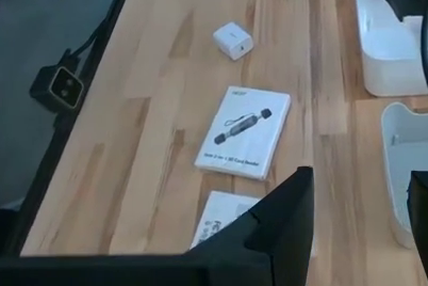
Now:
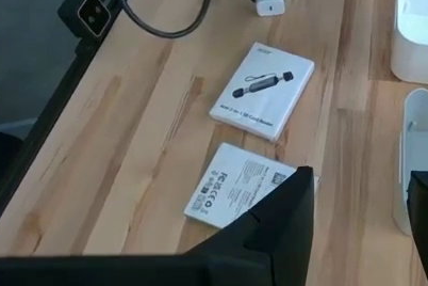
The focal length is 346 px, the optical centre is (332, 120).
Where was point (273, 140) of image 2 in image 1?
[261, 179]
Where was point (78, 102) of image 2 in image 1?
[62, 177]
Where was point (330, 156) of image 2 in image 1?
[320, 184]
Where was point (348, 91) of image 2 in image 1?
[328, 116]
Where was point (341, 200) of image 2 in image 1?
[338, 226]
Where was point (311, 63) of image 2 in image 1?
[286, 96]
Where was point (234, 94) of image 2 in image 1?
[216, 140]
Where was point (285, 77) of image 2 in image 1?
[264, 114]
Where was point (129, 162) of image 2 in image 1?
[122, 228]
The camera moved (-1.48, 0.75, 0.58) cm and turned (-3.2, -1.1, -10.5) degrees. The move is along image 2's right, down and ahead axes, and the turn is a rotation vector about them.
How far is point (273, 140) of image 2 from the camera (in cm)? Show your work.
Match in image 1: (261, 179)
Lens distortion: small
Corrected for the turn = (261, 179) rotated by (3.2, 1.1, 10.5) degrees = (261, 146)
Shift in x = 261 - 273 = -12 px
Pixels from centre = 261 - 332 = -71 px
Depth = (focal length * move right - pixels from centre * move ahead) / shift = (346 * (-1.48) - (-71) * 0.58) / (-12) = (-512.08 - (-41.18)) / (-12) = -470.9 / (-12) = 39.2 cm
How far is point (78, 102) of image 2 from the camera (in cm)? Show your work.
Match in image 1: (62, 177)
Lens distortion: small
Corrected for the turn = (62, 177) rotated by (3.2, 1.1, 10.5) degrees = (69, 108)
Shift in x = 69 - 78 = -9 px, too small to triangulate
Depth: about 40.6 cm
